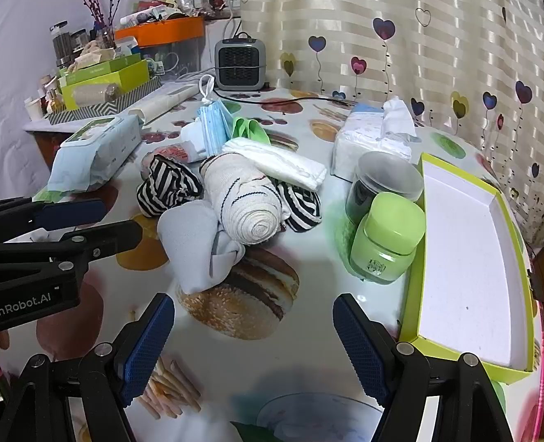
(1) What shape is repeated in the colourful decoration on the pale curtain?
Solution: Hearts on curling stems
(2) Which lies at a shorter distance from the camera: the point at (131, 298) or the point at (256, 103)?
Solution: the point at (131, 298)
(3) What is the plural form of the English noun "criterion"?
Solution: Criteria
(4) Of the fruit-patterned worktop near (294, 371) and the folded white cloth near (277, 157), which one is farther from the camera?
Solution: the folded white cloth
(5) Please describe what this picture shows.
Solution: A gripper is positioned over a table with a colourful patterned surface, on which there are crumpled cloths, cylindrical objects, boxes and a large shallow tray.
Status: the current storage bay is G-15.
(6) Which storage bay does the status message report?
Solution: G-15
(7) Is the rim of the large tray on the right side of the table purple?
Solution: No, it is yellow-green.
(8) In this picture, how far from the camera is the point at (74, 252)? (Unit: centimetres)
Solution: 9.2 cm
